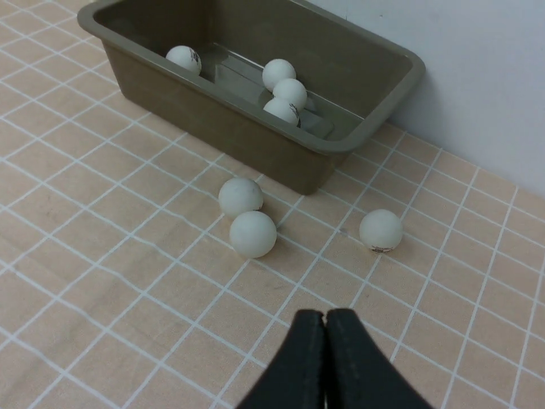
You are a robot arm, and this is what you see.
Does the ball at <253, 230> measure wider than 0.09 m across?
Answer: No
